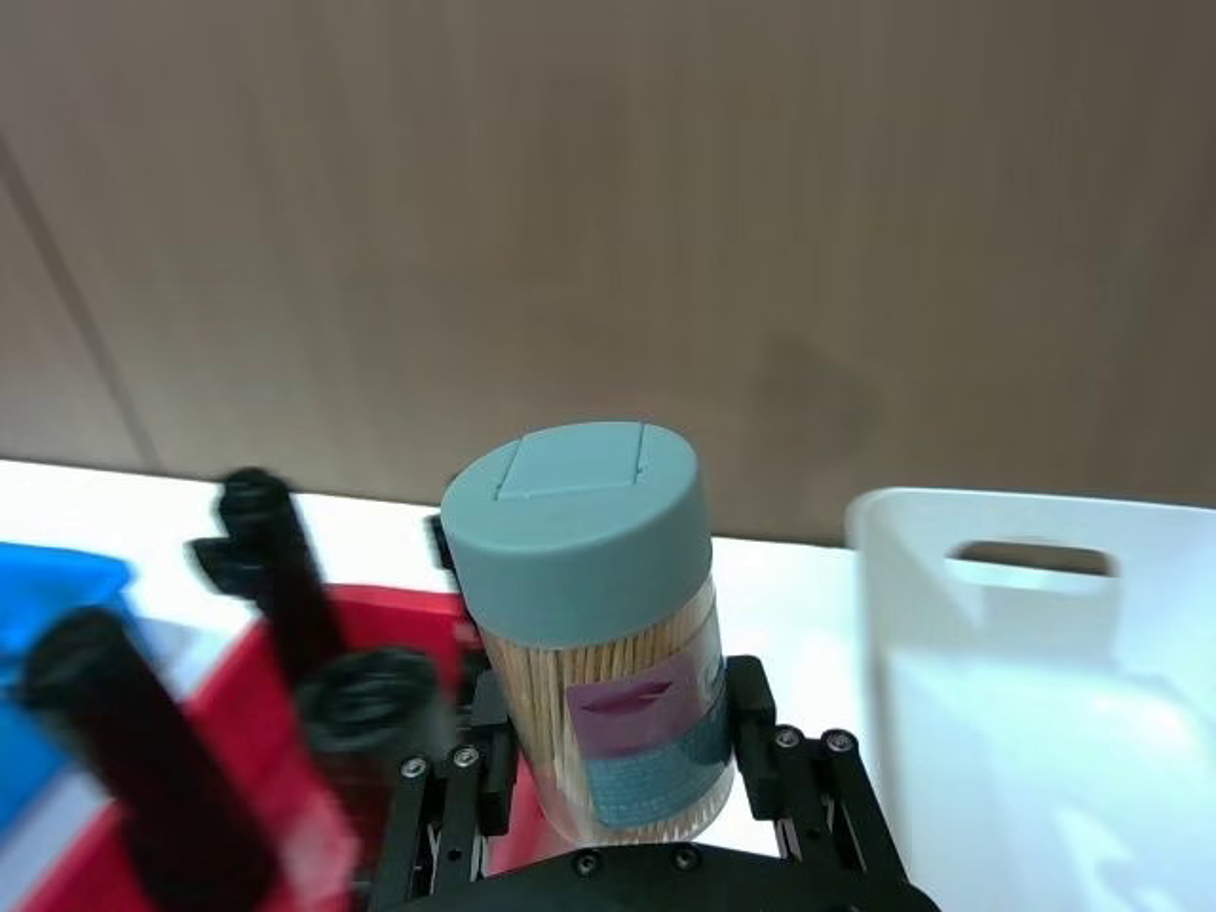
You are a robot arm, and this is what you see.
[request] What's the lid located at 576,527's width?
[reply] 4.2 centimetres
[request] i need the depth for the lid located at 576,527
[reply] 11.5 centimetres
